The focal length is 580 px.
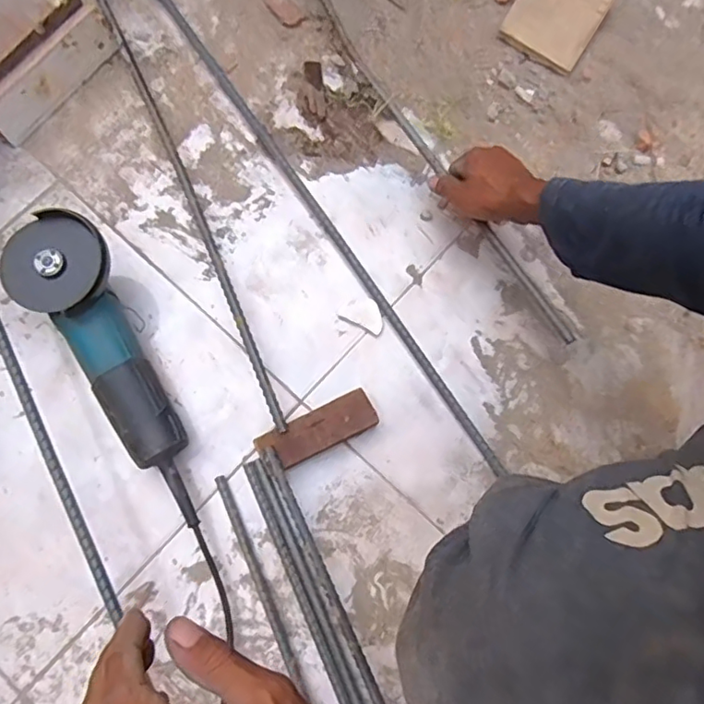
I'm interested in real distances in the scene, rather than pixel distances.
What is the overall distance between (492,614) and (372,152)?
23.52 inches

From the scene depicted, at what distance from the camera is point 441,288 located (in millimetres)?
683

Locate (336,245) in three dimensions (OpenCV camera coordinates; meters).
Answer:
(-0.019, -0.124, 0.683)

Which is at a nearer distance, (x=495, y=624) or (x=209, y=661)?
(x=495, y=624)

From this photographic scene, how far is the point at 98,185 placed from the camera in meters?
0.703

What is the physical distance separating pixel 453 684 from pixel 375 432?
399 millimetres

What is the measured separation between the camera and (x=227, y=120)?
72.9cm

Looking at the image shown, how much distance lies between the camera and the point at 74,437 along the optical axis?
0.620m

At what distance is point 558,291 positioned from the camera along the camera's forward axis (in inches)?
26.85

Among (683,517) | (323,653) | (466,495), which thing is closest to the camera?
(683,517)

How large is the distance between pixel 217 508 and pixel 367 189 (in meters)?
0.412

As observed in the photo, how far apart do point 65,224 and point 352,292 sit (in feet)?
1.012

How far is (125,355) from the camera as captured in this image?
0.590m

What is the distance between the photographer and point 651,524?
295mm

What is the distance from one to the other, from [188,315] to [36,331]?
0.568 feet

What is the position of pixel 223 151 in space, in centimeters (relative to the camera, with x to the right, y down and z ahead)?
(-15.8, -24.6, 71.9)

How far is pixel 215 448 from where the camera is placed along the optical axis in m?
0.630

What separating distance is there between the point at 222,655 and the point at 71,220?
1.578 ft

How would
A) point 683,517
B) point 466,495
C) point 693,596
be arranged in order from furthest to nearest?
point 466,495 > point 683,517 > point 693,596

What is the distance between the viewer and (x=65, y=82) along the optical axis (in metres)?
0.709

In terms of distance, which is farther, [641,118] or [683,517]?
[641,118]

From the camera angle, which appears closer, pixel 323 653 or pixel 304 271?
pixel 323 653

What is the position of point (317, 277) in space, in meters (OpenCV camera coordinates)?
(-0.040, -0.087, 0.678)
